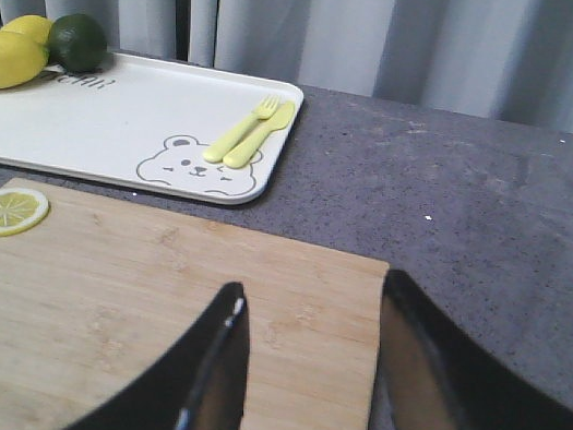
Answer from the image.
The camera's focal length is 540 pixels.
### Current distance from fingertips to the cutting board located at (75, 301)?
I'd put it at 29.2 centimeters.

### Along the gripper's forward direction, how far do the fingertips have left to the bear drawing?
It's 39.0 centimeters.

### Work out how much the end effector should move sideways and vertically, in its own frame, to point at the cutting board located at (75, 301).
Move the gripper 15.8 centimeters to the left and 13.6 centimeters down.

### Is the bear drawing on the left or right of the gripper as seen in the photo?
Left, as far as I can tell.

